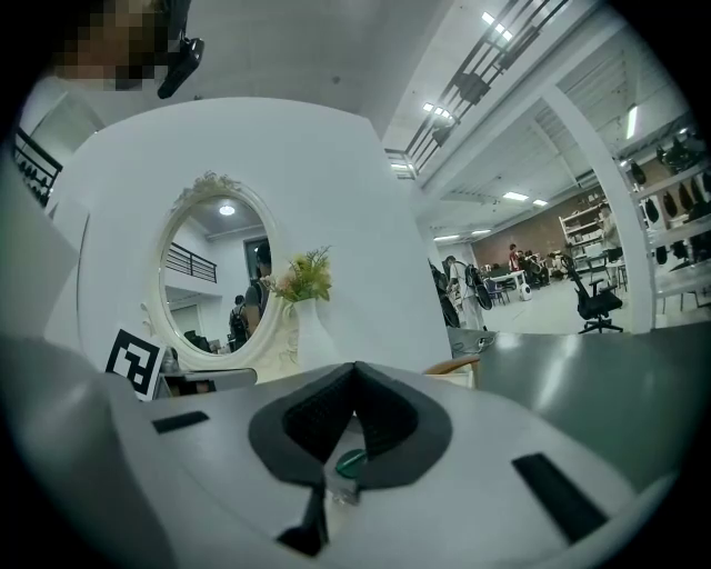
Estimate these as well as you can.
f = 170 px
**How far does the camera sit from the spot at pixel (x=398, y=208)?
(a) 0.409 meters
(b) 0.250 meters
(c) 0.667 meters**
c

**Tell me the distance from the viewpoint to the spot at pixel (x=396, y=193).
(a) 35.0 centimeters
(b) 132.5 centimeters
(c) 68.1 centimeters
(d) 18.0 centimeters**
c

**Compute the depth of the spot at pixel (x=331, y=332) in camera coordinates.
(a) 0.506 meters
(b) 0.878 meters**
a

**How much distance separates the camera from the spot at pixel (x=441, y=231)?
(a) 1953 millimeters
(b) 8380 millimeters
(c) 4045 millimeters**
c

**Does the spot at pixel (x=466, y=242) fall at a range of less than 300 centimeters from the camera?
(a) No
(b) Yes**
a

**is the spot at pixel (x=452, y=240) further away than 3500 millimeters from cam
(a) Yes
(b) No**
a

